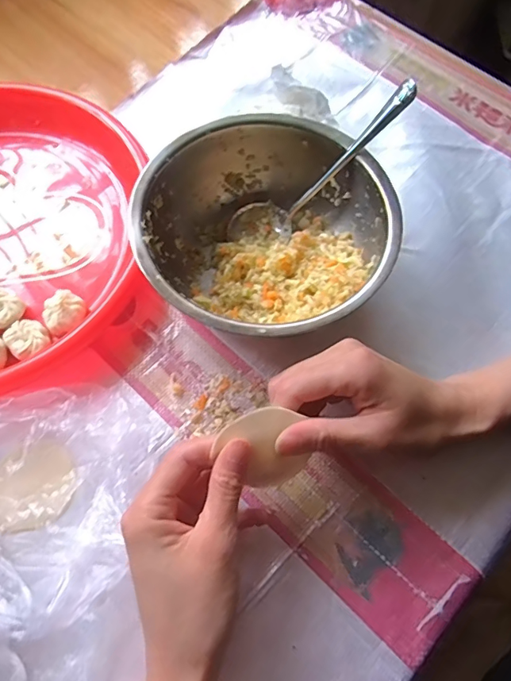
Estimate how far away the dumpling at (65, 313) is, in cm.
35.8
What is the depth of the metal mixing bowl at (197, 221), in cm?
35.3
